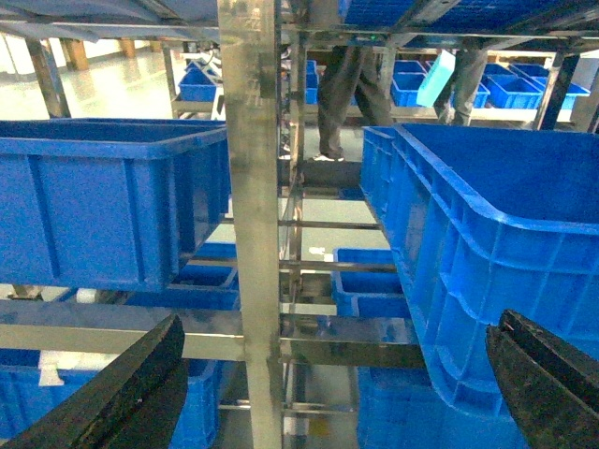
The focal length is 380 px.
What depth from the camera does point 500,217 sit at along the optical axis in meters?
0.237

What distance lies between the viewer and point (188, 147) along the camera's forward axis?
0.457 metres

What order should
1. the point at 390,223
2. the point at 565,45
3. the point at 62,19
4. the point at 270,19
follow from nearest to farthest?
the point at 270,19, the point at 390,223, the point at 62,19, the point at 565,45

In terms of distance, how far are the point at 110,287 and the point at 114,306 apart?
0.023 m

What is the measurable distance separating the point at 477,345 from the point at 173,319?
24.5 cm

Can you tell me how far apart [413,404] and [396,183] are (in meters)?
0.371

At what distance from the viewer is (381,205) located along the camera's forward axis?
0.621 m

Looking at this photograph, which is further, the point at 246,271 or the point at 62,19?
the point at 62,19

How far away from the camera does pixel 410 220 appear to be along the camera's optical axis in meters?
0.461

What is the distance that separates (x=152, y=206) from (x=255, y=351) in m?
0.196

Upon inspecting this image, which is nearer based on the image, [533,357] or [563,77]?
[533,357]

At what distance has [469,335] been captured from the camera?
0.903 feet

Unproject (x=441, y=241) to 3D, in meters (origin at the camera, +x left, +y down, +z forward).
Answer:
(-0.117, 0.006, 0.334)

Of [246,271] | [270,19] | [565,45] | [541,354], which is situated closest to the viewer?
[541,354]

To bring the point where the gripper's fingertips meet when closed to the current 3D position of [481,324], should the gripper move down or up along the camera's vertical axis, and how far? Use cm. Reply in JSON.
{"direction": "down", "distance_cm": 4.0}

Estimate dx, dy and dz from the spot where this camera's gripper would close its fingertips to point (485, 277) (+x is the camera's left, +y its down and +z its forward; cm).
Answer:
(-11.0, 0.6, 15.4)

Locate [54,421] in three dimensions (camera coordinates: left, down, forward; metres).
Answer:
(0.046, 0.034, 0.068)

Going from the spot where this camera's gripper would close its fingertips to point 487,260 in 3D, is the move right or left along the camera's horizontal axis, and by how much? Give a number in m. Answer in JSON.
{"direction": "right", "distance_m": 0.108}

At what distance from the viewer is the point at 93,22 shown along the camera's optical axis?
702 millimetres

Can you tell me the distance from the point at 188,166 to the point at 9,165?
0.185 m

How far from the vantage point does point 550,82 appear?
37.47 inches

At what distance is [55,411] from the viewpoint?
71 millimetres

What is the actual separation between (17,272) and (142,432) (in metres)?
0.485

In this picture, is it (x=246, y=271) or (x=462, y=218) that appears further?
(x=246, y=271)

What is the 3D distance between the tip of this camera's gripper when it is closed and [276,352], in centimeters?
32.3

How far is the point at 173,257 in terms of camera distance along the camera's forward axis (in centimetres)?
47.6

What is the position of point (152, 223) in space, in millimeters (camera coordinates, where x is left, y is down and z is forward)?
(177, -14, 427)
